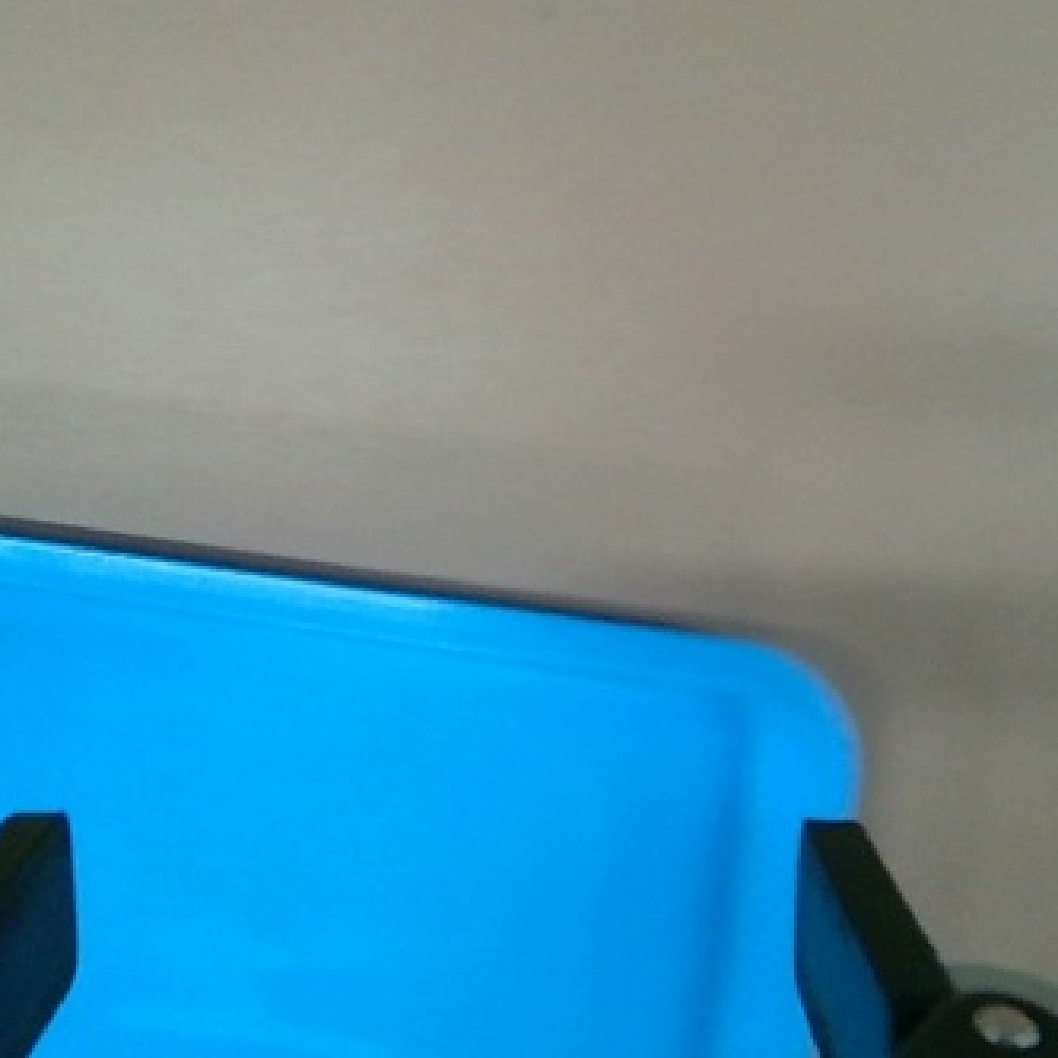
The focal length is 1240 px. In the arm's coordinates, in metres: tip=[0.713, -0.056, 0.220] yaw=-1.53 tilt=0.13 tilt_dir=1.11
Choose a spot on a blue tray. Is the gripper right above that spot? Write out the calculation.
Blue tray: pixel (433, 868)
Spot straight below the gripper: (552, 623)
Offset right in the picture ≈ -0.041 m
Offset up in the picture ≈ -0.084 m
Picture right, in the arm's axes = (cos(yaw), sin(yaw)) = (cos(-1.53), sin(-1.53)) = (0.041, -0.999)
Picture up, in the arm's axes = (-sin(yaw), cos(yaw)) = (0.999, 0.041)
Move = offset right × picture right + offset up × picture up = -0.041 × (0.041, -0.999) + (-0.084) × (0.999, 0.041) = (-0.086, 0.038) m
Goal = tip + move = (0.713, -0.056) + (-0.086, 0.038) = (0.627, -0.018) m
Distance to move = √((-0.086)² + 0.038²) = 0.094 m
Lined up (within 0.02 m)? 0.094 ≥ 0.02, so no
